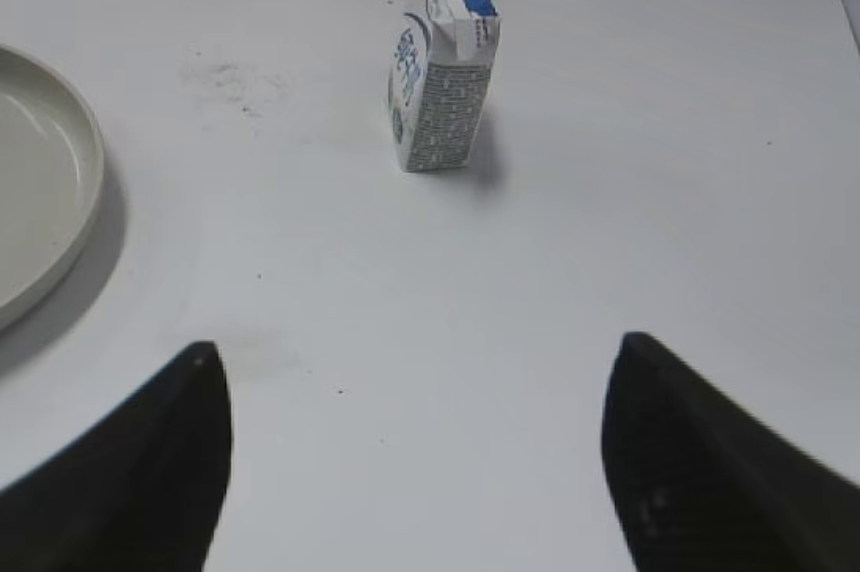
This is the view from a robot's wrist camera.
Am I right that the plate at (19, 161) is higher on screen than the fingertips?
Yes
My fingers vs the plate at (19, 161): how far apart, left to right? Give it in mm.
206 mm left
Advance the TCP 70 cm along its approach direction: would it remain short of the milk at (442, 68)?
No
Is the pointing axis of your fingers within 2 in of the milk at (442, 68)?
Yes
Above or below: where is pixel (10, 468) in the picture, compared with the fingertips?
Below
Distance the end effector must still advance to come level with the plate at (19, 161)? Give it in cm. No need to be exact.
30 cm
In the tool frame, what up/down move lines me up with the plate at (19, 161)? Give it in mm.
57 mm down
